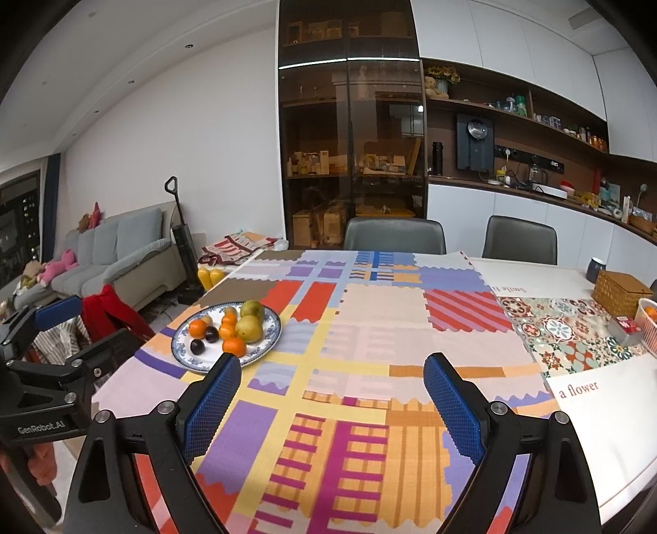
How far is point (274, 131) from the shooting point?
1.564 m

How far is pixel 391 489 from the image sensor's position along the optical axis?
7.61 inches

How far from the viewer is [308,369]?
371mm

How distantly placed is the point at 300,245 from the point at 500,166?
4.973 feet

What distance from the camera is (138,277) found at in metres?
1.563

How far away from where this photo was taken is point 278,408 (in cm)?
30.4

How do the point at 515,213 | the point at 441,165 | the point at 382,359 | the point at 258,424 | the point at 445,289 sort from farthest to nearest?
the point at 441,165
the point at 515,213
the point at 445,289
the point at 382,359
the point at 258,424

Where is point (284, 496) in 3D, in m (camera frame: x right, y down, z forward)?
(-0.049, 0.221, 0.189)

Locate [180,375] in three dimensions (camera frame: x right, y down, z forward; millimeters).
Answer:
(-252, 152, 346)

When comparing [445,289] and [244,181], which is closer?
[445,289]

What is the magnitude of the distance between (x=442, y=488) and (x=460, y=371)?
196 millimetres

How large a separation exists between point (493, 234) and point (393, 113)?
88.5cm

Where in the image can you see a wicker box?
[621,291]

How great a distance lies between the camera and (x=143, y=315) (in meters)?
1.805

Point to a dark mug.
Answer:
[595,269]

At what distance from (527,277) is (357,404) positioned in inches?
27.83

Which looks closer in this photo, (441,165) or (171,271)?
(441,165)

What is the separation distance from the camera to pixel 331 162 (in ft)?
4.611

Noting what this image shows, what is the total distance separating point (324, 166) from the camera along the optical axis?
141.1cm

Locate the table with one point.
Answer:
(608, 431)
